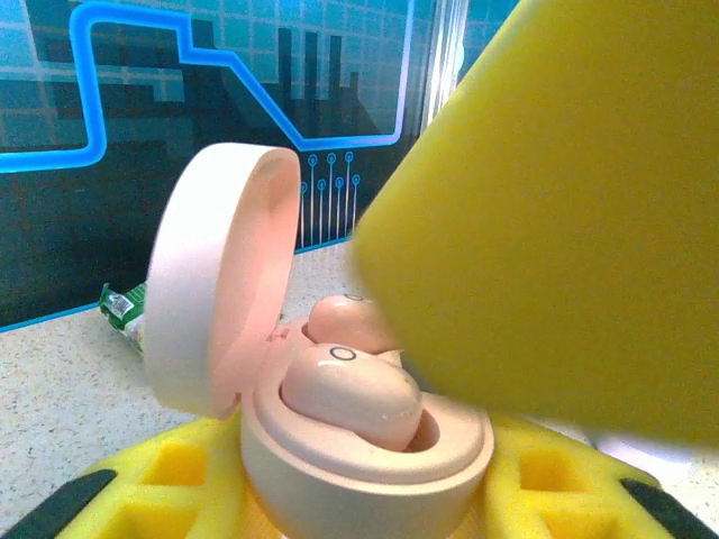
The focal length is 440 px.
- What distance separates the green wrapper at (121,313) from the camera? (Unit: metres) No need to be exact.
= 0.39
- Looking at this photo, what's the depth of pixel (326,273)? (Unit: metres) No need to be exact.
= 0.59
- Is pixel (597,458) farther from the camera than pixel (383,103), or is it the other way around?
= pixel (383,103)
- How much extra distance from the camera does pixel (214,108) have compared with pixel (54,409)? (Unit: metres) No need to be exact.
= 0.20
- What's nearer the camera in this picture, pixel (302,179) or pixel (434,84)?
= pixel (302,179)
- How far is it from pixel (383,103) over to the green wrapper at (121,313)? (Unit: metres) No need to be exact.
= 0.52
